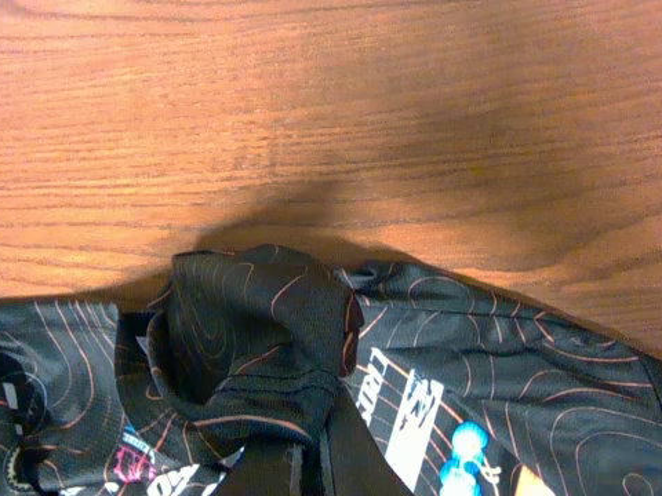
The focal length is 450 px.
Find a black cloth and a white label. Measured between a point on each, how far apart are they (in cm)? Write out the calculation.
Black cloth: pixel (53, 397), depth: about 28.0 cm
White label: pixel (419, 401), depth: about 25.9 cm
Offset across the image: about 22.6 cm
Depth offset = 28.0 - 25.9 = 2.1 cm
Straight-line distance = sqrt(offset across the image^2 + depth offset^2) = sqrt(22.6^2 + 2.1^2) = 22.7 cm
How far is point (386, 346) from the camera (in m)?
0.262
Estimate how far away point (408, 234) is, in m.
0.273
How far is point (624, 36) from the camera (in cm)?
27.5
